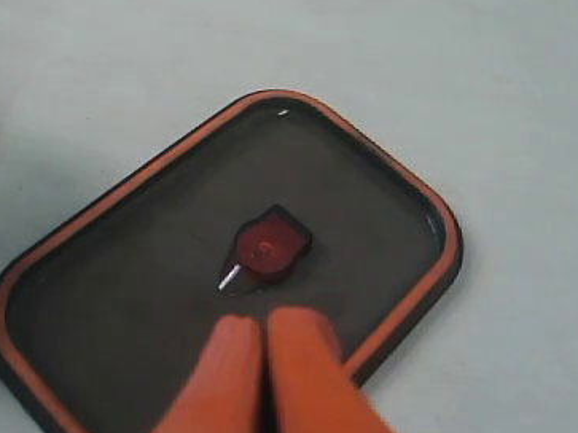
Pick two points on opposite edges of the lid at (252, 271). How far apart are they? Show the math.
True span ≈ 22.0 cm
Edge pixels: (41, 425), (400, 165)
Span in pixels = √((400 − 41)² + (425 − 165)²) = 443 px
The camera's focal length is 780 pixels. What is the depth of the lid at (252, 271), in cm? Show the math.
Depth = focal length × true span ÷ span in pixels = 780 × 22.0 ÷ 443 = 38.7 cm
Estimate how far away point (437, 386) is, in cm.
36.8
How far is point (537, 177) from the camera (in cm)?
44.8
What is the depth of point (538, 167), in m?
0.453
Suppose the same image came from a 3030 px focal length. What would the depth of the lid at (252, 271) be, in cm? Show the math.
Depth = focal length × true span ÷ span in pixels = 3030 × 22.0 ÷ 443 = 150.5 cm
